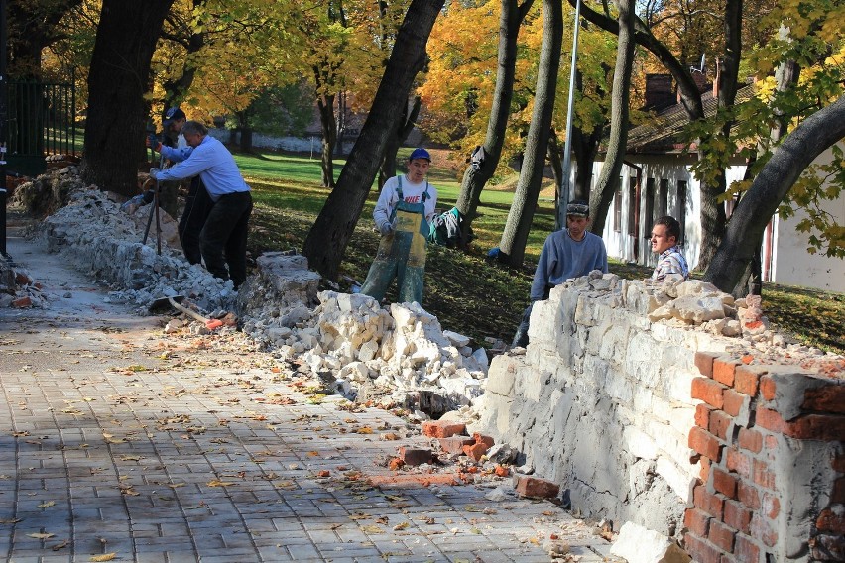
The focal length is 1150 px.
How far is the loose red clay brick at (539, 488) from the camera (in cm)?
627.3
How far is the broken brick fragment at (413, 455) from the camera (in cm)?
688.3
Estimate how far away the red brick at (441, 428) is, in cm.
768.4
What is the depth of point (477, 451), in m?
7.098
